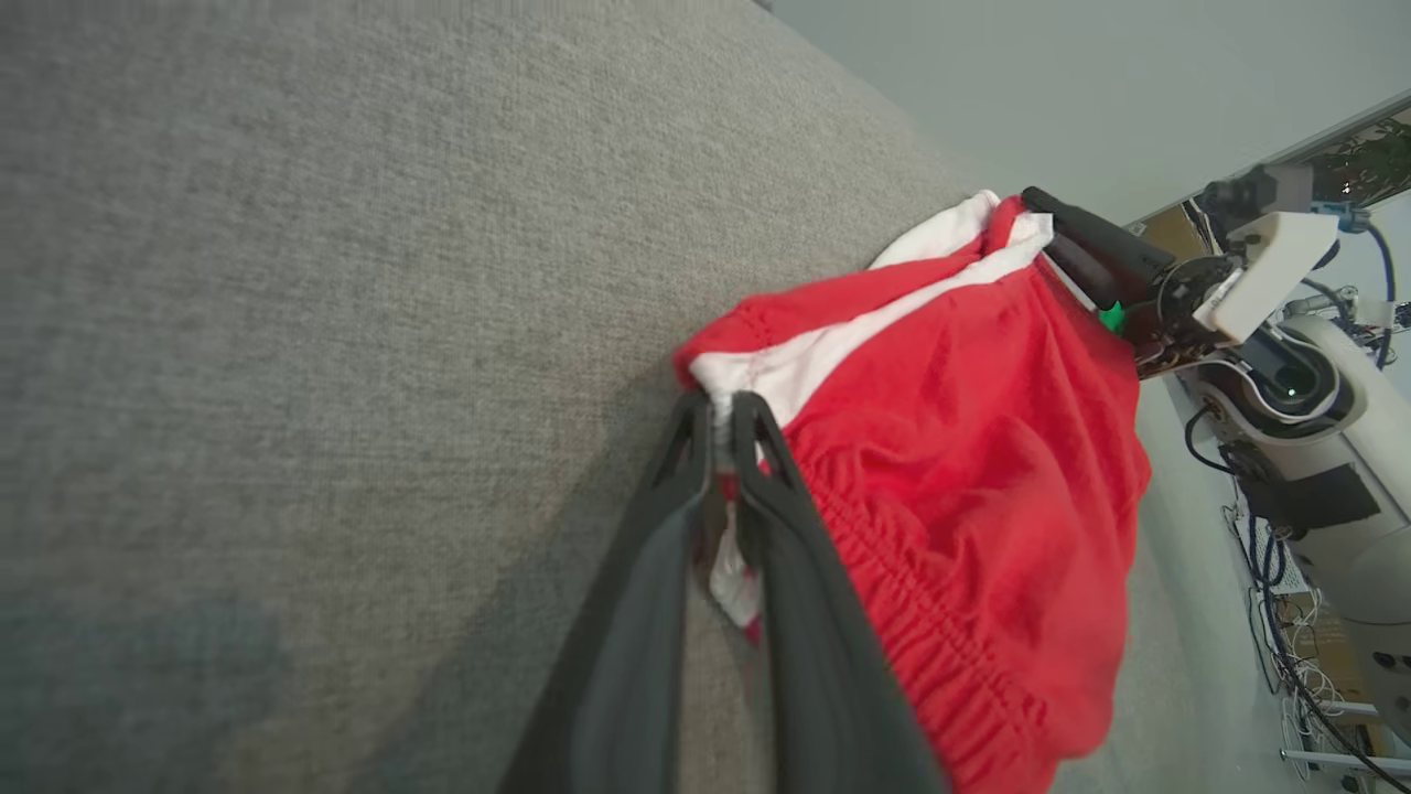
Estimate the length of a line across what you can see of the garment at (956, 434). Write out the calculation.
Actual size ≈ 15.0 cm
Edges: (850, 275), (1116, 674)
Size in the image = √((1116 - 850)² + (674 - 275)²) = 480 px
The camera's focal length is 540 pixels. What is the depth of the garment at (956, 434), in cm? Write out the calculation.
Depth = focal length × actual size / size in the image = 540 × 15.0 / 480 = 16.9 cm
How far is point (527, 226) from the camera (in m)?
0.113
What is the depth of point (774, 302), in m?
0.141
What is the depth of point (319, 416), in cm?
8.0
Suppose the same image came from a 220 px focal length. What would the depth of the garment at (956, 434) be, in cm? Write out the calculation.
Depth = focal length × actual size / size in the image = 220 × 15.0 / 480 = 6.9 cm
